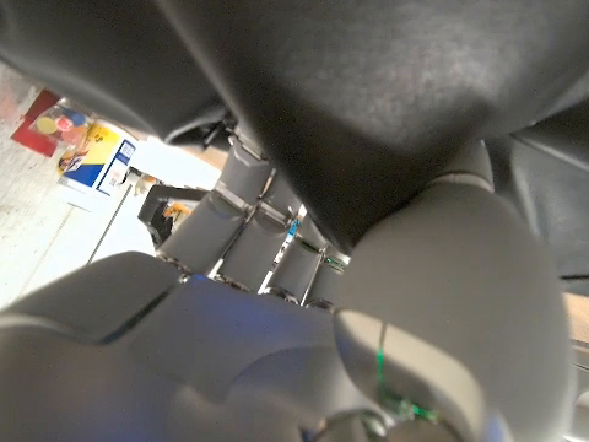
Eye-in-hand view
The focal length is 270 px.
[request] Estimate the distance between the camera and the spot at pixel (32, 189). Report lengths in centimeters. Use a full sentence.
[reply] The depth at the spot at pixel (32, 189) is 101.8cm.
[request] Based on this photo, what's the distance between the spot at pixel (165, 179) and the spot at pixel (165, 174)? Report lengths in centimeters. Use a full sentence.
[reply] A straight line from the spot at pixel (165, 179) to the spot at pixel (165, 174) would be 12.3cm long.
[request] Now determine: the spot at pixel (134, 143) or the spot at pixel (165, 179), which is farther from the camera? Use a full sentence.
[reply] In terms of distance to the camera, between the spot at pixel (134, 143) and the spot at pixel (165, 179) the larger belongs to the spot at pixel (165, 179).
[request] Now find how far the spot at pixel (134, 143) is from the spot at pixel (9, 265). Report lengths in centimeters. Use a full sentence.
[reply] A straight line from the spot at pixel (9, 265) to the spot at pixel (134, 143) would be 74.3cm long.
[request] How much is the distance from the spot at pixel (43, 268) to the spot at pixel (41, 230)? Report lengths in centimeters. Use a full sentence.
[reply] The spot at pixel (43, 268) and the spot at pixel (41, 230) sit about 32.5cm from each other.
[request] Is it the spot at pixel (43, 268) or the spot at pixel (165, 174) that's farther from the camera? Use a full sentence.
[reply] For the spot at pixel (43, 268) versus the spot at pixel (165, 174), the deeper object is the spot at pixel (43, 268).
